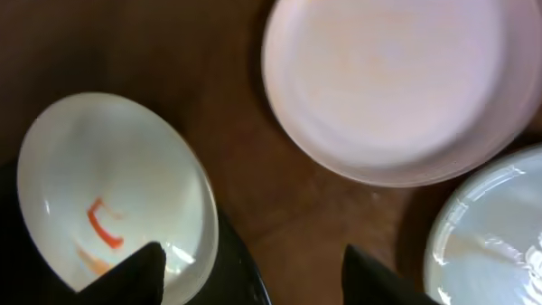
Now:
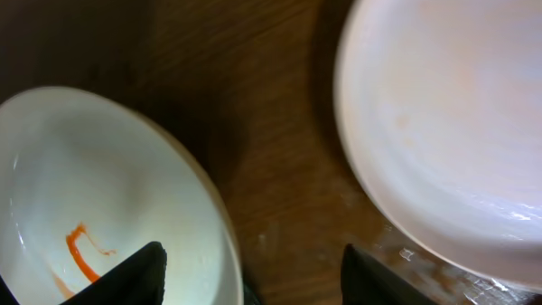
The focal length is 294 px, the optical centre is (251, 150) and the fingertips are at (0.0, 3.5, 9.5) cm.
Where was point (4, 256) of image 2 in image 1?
[41, 238]
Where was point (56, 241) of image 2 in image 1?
[79, 216]
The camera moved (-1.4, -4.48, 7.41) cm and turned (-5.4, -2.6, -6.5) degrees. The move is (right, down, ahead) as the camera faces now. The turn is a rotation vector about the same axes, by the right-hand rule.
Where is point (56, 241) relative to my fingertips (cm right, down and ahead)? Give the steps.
Same point in image 1: (79, 216)
Lens distortion: small
Corrected for the turn = (79, 216) rotated by (5.4, 2.6, 6.5) degrees = (94, 168)
Disparity in y = 168 − 241 = -73 px
Pixels from centre = 168 − 150 = 18 px
Depth = (focal length × move down − pixels from centre × move ahead) / disparity = (294 × (-4.48) − 18 × 7.41) / (-73) = (-1317.12 − 133.38) / (-73) = -1450.5 / (-73) = 19.9 cm
Right of the camera = (x − centre x) × depth / focal length = (56 − 251) × 19.9 / 294 = -13.2 cm
Down from the camera = (y − centre y) × depth / focal length = (241 − 150) × 19.9 / 294 = 6.2 cm
Offset = (right, down, depth) − fingertips = (-13.2, 6.2, 19.9) − (0.0, 3.5, 9.5) = (-13.2, 2.7, 10.4) cm
Between the fingers? no
